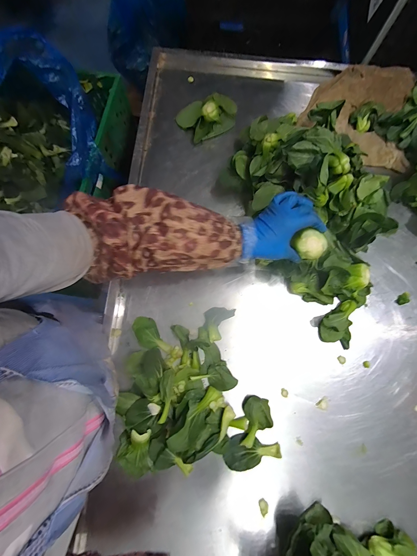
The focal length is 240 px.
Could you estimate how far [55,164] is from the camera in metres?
0.63

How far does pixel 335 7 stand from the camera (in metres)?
1.00

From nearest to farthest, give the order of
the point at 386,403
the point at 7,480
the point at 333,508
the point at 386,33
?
the point at 7,480
the point at 333,508
the point at 386,403
the point at 386,33

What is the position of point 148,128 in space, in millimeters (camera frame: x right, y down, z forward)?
(-143, -358, 583)

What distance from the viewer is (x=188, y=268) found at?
0.37 m

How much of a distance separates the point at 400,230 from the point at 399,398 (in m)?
0.35

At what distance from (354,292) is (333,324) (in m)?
0.08

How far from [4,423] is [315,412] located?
0.47m

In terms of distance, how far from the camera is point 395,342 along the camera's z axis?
0.49m

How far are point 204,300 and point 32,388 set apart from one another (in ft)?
1.11

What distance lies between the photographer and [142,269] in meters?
0.36

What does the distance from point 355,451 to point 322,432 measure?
0.07 metres

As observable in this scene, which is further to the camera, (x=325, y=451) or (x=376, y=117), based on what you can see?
(x=376, y=117)

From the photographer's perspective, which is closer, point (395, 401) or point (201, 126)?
point (395, 401)

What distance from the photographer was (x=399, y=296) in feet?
1.68

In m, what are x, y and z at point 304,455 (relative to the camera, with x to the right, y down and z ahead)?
(0.175, 0.325, 0.444)

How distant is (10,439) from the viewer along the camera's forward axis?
0.574 feet

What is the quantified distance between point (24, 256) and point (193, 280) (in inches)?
13.07

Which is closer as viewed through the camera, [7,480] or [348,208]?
[7,480]

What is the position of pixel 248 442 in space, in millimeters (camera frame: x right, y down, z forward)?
(71, 296, 437)

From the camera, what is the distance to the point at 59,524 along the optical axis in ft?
0.70

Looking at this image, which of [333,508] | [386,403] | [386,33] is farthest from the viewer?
[386,33]

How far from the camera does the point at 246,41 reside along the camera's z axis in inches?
43.46
